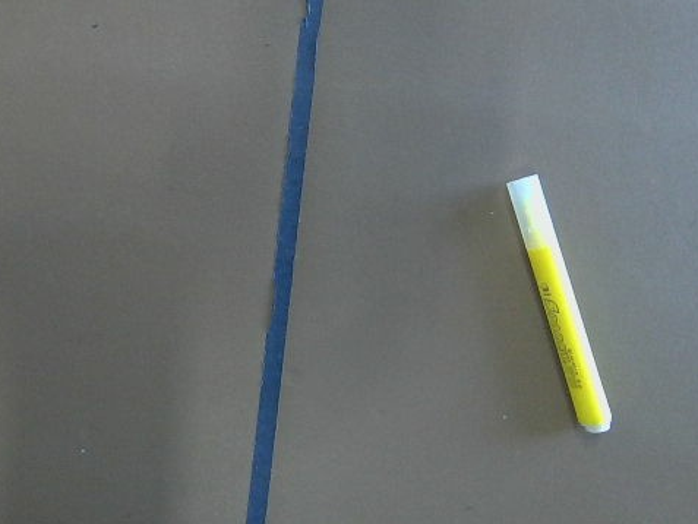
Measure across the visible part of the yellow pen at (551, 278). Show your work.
Actual size ≈ 13.0 cm
Endpoints: (521, 179), (599, 431)
Apparent size = sqrt((599 - 521)^2 + (431 - 179)^2) = 264 px
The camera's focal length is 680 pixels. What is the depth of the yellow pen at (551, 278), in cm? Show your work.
Depth = focal length * actual size / apparent size = 680 * 13.0 / 264 = 33.5 cm
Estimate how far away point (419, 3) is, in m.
0.342
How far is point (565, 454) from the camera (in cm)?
34.4
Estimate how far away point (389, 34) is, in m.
0.342
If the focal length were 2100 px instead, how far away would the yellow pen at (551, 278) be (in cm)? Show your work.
Depth = focal length * actual size / apparent size = 2100 * 13.0 / 264 = 103.4 cm
